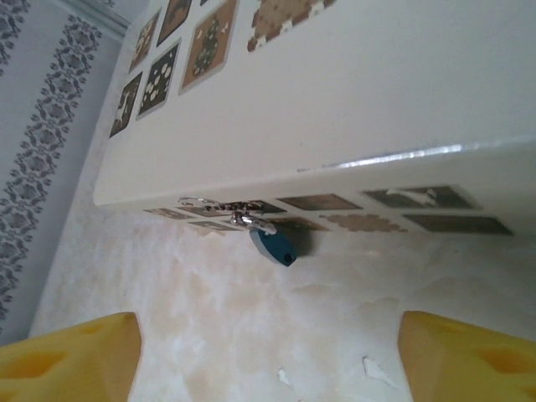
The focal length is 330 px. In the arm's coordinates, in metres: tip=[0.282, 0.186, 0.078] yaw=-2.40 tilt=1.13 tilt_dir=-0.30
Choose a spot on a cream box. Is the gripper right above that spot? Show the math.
Cream box: pixel (352, 109)
Spot straight below the gripper: (388, 337)
Gap right in the picture ≈ 0.043 m, ignoring height (the point only appears left of the landing spot because of the viewpoint)
Gap up in the picture ≈ 0.043 m
Picture right, in the arm's axes = (cos(yaw), sin(yaw)) = (cos(-2.40), sin(-2.40)) = (-0.737, -0.675)
Picture up, in the arm's axes = (-sin(yaw), cos(yaw)) = (0.675, -0.737)
Move = gap right × picture right + gap up × picture up = 0.043 × (-0.737, -0.675) + 0.043 × (0.675, -0.737) = (-0.003, -0.061) m
Target = tip + move = (0.282, 0.186) + (-0.003, -0.061) = (0.279, 0.125) m
Distance to move = √((-0.003)² + (-0.061)²) = 0.061 m
Lined up (within 0.02 m)? 0.061 ≥ 0.02, so no
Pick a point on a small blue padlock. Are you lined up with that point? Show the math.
Small blue padlock: pixel (275, 244)
Spot straight below the gripper: (388, 337)
Gap right in the picture ≈ -0.042 m
Gap up in the picture ≈ 0.045 m
Picture right, in the arm's axes = (cos(yaw), sin(yaw)) = (cos(-2.40), sin(-2.40)) = (-0.737, -0.675)
Picture up, in the arm's axes = (-sin(yaw), cos(yaw)) = (0.675, -0.737)
Move = gap right × picture right + gap up × picture up = -0.042 × (-0.737, -0.675) + 0.045 × (0.675, -0.737) = (0.061, -0.005) m
Target = tip + move = (0.282, 0.186) + (0.061, -0.005) = (0.343, 0.181) m
Distance to move = √(0.061² + (-0.005)²) = 0.061 m
Lined up (within 0.02 m)? 0.061 ≥ 0.02, so no
